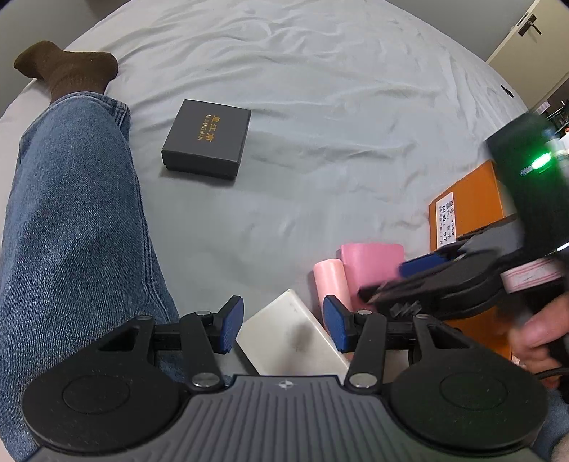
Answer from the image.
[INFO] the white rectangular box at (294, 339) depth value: 19.0 cm
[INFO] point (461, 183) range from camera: 26.6 cm
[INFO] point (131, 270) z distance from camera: 15.0 cm
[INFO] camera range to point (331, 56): 42.0 cm
